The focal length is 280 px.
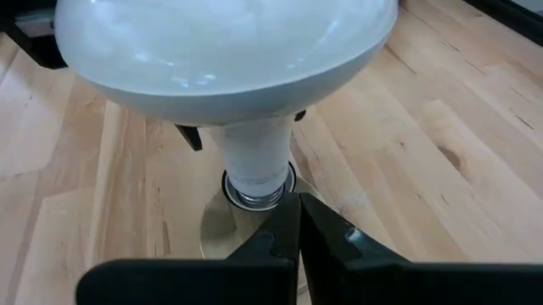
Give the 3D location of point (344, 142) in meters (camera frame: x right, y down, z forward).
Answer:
(0.065, -0.010, 0.259)

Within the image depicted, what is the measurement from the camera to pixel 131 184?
23.9cm

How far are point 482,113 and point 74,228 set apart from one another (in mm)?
388

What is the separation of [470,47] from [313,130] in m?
0.257

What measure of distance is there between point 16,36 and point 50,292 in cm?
16.5

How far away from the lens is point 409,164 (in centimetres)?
24.1

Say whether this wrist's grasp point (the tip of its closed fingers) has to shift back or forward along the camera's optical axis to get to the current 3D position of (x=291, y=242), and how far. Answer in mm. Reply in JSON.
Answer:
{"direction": "back", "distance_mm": 45}

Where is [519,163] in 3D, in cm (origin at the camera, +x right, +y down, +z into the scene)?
(21.3, 0.9, 23.8)

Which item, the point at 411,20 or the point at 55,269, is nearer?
the point at 55,269

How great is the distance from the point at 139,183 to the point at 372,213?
0.649 ft

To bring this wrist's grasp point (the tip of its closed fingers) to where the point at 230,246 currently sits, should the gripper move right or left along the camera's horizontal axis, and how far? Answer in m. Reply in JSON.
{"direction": "left", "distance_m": 0.044}

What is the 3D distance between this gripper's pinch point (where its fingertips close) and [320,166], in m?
0.137

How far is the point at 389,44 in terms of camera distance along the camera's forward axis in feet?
1.181

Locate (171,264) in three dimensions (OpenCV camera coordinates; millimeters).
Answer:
(-13, 14, 34)

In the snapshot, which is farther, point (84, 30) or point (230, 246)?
point (230, 246)

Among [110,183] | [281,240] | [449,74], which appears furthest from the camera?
[449,74]

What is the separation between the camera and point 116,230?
213 millimetres

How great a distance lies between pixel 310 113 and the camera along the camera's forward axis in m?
0.285

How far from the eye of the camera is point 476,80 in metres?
0.308

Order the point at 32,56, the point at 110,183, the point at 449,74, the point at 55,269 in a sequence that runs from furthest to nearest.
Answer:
the point at 449,74 > the point at 110,183 > the point at 55,269 > the point at 32,56

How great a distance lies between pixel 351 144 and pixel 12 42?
504mm

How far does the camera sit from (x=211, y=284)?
0.111 feet

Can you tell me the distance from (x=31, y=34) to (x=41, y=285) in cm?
16.7

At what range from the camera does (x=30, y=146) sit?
27.1 centimetres

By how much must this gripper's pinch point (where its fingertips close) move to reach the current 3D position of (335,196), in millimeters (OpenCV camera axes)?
(38, 17, 115)

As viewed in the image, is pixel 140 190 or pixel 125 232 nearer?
pixel 125 232

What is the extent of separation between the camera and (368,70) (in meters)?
0.326
